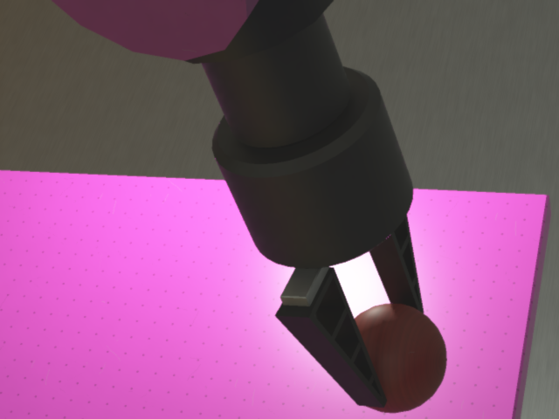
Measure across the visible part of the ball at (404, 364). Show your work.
Real size ≈ 5.4 cm
Edge pixels: (396, 303), (411, 410)
Apparent size = √((411 − 396)² + (410 − 303)²) = 108 px
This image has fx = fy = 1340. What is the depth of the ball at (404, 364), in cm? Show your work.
Distance from the camera = focal length × real size ÷ apparent size = 1340 × 5.4 ÷ 108 = 67.0 cm
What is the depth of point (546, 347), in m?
1.822
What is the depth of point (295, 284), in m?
0.610
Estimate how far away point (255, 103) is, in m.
0.567
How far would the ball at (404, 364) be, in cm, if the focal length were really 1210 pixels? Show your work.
Distance from the camera = focal length × real size ÷ apparent size = 1210 × 5.4 ÷ 108 = 60.5 cm
